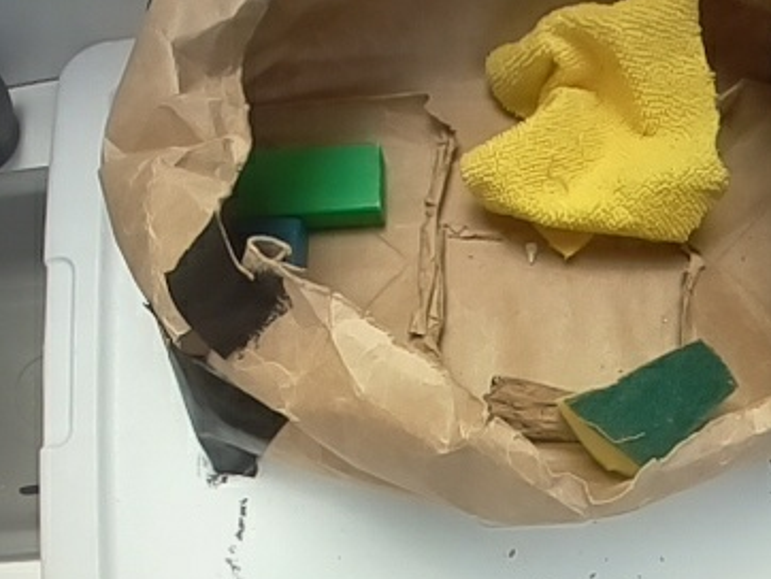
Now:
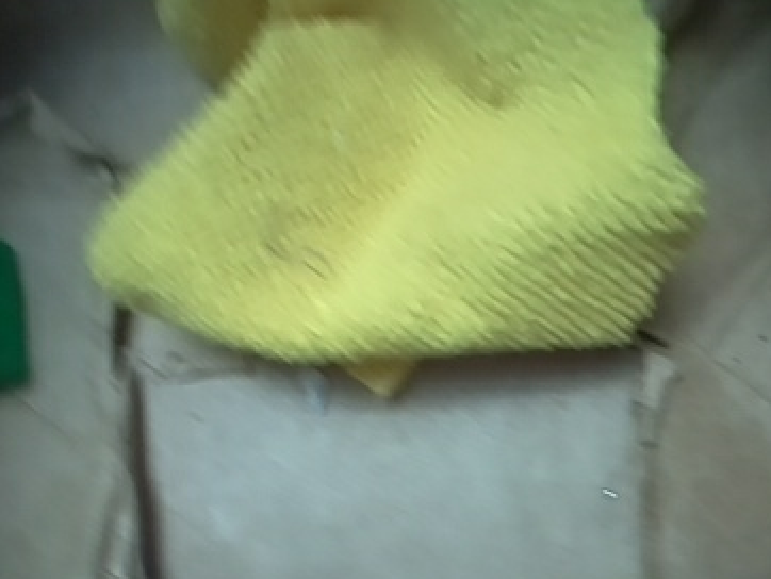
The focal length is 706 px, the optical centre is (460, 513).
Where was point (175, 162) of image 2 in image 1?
[518, 130]
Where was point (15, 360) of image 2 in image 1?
[383, 214]
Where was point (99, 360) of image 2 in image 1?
[429, 221]
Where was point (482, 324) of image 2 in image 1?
[630, 218]
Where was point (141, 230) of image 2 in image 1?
[496, 155]
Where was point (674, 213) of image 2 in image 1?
[717, 183]
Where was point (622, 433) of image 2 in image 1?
[675, 291]
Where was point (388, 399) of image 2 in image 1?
[566, 261]
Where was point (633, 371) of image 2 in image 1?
[684, 262]
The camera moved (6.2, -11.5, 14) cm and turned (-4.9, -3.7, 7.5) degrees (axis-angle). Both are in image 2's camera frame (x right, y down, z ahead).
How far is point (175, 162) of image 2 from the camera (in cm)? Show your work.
In image 1: (518, 130)
Lens distortion: too large to triangulate
Depth by eye ≈ 10.8 cm
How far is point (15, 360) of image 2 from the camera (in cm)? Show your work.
In image 1: (383, 214)
Lens distortion: too large to triangulate
Depth by eye ≈ 14.4 cm
